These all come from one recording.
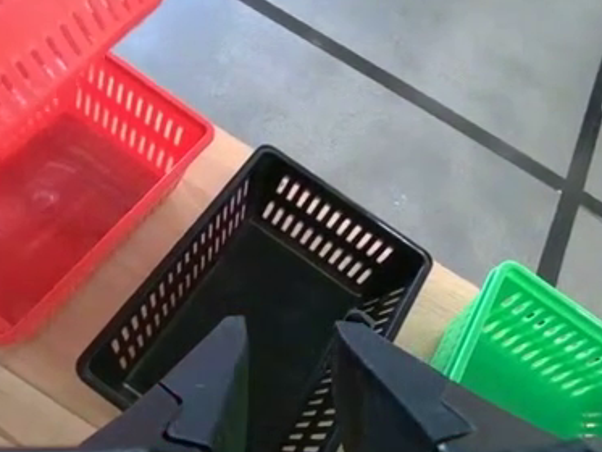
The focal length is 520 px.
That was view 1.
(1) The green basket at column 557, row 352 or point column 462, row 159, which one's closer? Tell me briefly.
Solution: That would be the green basket at column 557, row 352.
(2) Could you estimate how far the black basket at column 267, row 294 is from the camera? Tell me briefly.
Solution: It's roughly 31.1 cm from the lens.
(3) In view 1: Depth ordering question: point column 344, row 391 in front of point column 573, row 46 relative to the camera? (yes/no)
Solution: yes
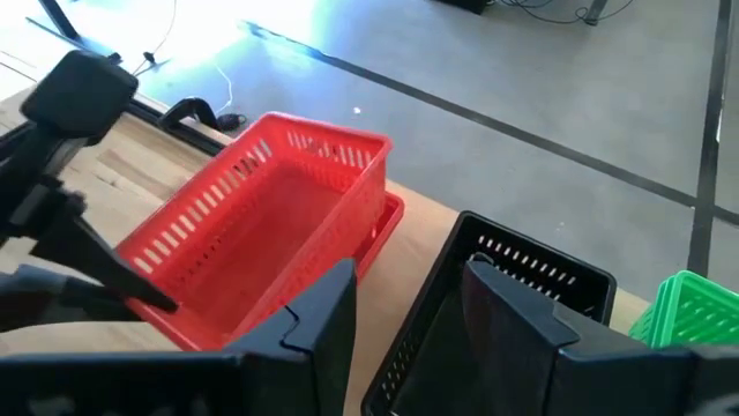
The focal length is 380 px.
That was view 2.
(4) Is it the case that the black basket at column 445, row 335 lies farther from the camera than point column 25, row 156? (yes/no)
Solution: yes
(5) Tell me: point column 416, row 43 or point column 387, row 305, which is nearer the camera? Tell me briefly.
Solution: Closer: point column 387, row 305
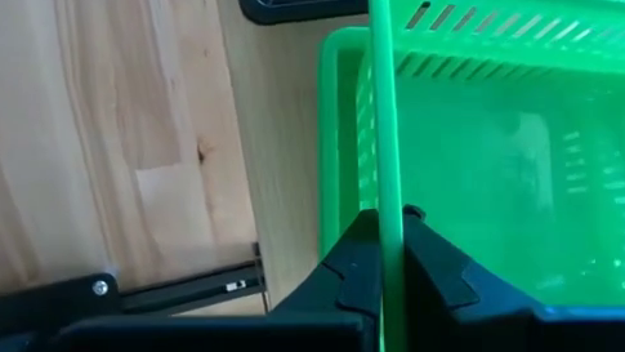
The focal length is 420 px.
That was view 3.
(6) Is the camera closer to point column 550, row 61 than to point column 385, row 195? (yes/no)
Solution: no
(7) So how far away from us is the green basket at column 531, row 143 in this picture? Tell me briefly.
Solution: Around 17.5 cm.
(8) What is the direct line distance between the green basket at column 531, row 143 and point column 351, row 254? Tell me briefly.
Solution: approx 13.3 cm
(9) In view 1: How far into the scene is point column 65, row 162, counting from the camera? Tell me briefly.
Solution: Looks like 31.4 cm.
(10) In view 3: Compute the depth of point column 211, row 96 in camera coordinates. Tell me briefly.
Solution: Somewhere near 32.7 cm.
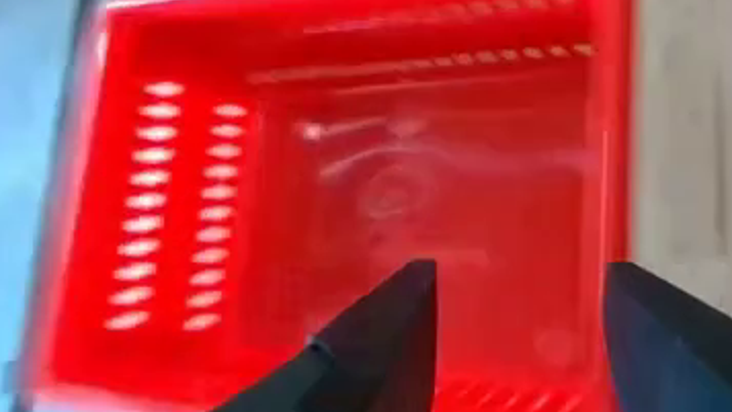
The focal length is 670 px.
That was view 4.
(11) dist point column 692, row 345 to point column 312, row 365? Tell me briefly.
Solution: About 4.2 cm, straight-line.
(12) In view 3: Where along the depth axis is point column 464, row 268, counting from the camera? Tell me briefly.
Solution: Approximately 7.2 cm.
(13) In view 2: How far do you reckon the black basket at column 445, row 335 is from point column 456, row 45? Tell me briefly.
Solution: Somewhere around 204.3 cm.
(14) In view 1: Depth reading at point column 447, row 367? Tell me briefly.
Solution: Depth: 26.4 cm.
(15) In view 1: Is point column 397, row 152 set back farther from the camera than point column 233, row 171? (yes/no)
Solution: yes
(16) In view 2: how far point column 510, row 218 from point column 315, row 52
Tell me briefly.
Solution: 134.5 cm
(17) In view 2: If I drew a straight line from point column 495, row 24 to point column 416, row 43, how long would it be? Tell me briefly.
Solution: Roughly 51.4 cm.
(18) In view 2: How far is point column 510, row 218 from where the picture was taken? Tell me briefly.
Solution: Estimated at 136.8 cm.
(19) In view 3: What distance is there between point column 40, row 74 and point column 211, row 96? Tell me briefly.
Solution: Roughly 11.4 cm in a straight line.
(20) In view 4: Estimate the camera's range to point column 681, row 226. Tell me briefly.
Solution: Approximately 30.4 cm.
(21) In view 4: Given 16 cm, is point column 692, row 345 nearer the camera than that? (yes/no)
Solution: yes
